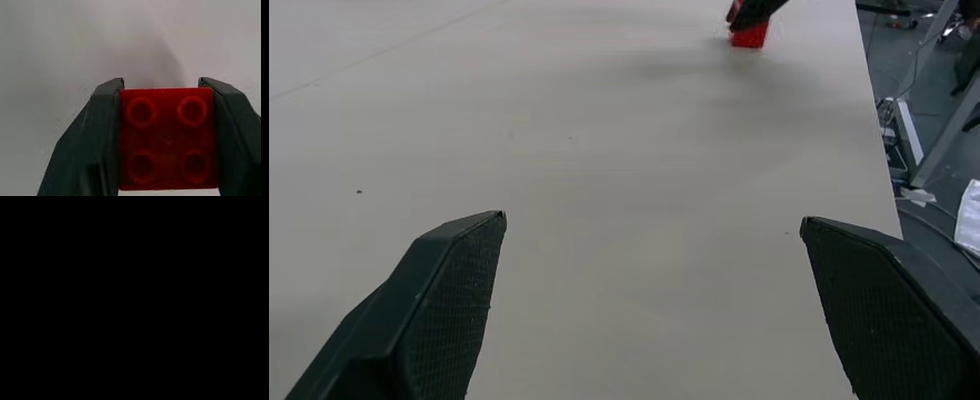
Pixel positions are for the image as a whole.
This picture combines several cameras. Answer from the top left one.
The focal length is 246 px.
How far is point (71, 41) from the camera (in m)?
0.127
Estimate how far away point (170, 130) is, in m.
0.074
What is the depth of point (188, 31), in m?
0.129
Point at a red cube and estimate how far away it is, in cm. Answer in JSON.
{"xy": [166, 138], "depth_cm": 7.3}
